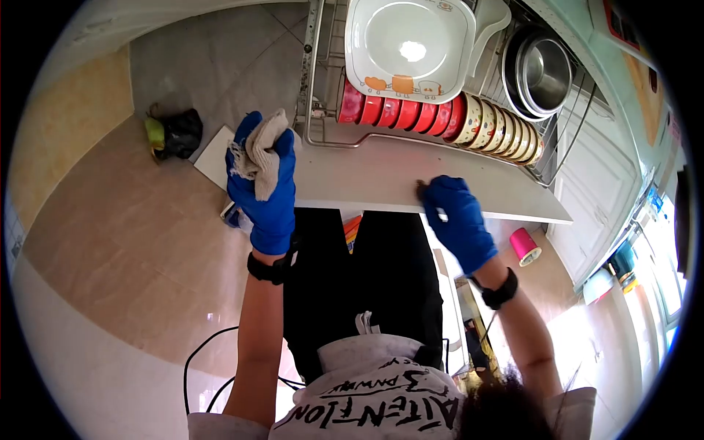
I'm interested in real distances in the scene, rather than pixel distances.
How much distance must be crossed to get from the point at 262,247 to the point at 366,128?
0.988ft

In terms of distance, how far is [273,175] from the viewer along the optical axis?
192mm

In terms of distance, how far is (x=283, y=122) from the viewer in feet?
0.599

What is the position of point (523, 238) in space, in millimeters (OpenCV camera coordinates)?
(1587, 150, 1585)

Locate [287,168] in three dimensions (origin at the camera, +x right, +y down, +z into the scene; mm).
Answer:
(-60, -54, 213)

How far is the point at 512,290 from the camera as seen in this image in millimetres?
218

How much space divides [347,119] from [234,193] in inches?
9.53

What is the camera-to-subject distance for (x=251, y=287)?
0.275 metres

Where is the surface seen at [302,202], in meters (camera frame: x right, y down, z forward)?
(-0.064, -0.028, 0.312)

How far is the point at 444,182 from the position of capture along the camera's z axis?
278 millimetres

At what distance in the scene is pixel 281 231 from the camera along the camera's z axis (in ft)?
0.839

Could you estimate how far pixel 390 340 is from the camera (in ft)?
1.017

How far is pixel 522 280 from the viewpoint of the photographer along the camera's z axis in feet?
5.210

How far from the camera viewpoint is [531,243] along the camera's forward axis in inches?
61.17
